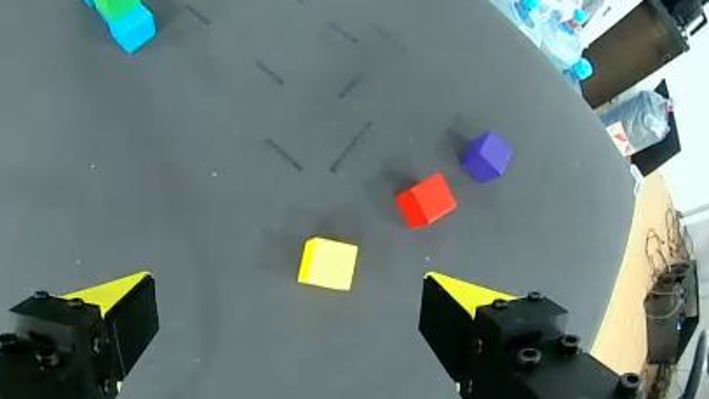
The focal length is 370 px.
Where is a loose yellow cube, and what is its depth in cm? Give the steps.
Position in the image: (328, 262)
Opposite edges: (323, 288), (332, 240)
Span in the image = √((332 − 323)² + (288 − 240)²) = 49 px
Physical span ≈ 3.2 cm
Depth = focal length × physical span / span in the image = 370 × 3.2 / 49 = 24.2 cm
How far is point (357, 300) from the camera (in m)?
0.257
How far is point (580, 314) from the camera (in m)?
0.288
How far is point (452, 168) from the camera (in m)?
0.308
